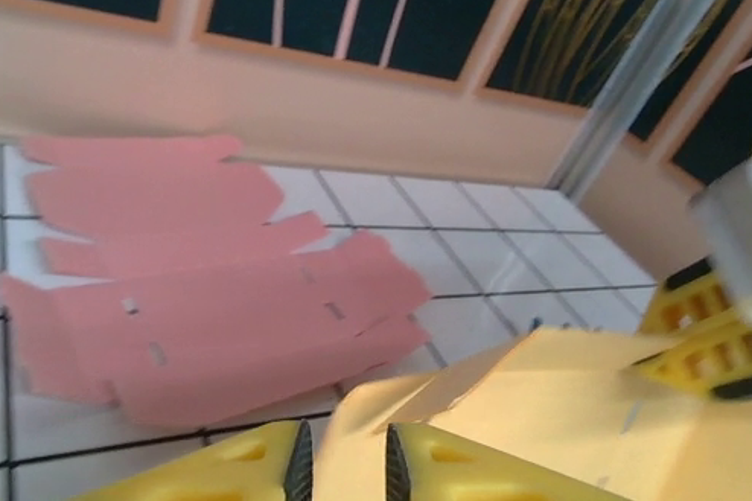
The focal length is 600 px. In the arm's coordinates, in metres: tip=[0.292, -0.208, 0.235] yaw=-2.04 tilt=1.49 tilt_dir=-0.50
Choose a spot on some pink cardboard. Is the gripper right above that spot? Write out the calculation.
Pink cardboard: pixel (128, 256)
Where the gripper would land: below the picture
Error right in the picture ≈ -0.088 m
Error up in the picture ≈ 0.303 m
Picture right, in the arm's axes = (cos(yaw), sin(yaw)) = (cos(-2.04), sin(-2.04)) = (-0.452, -0.892)
Picture up, in the arm's axes = (-sin(yaw), cos(yaw)) = (0.892, -0.452)
Move = error right × picture right + error up × picture up = -0.088 × (-0.452, -0.892) + 0.303 × (0.892, -0.452) = (0.310, -0.058) m
Target = tip + move = (0.292, -0.208) + (0.310, -0.058) = (0.602, -0.266) m
Length of the move = √(0.310² + (-0.058)²) = 0.315 m
Lined up (within 0.02 m)? 0.315 ≥ 0.02, so no
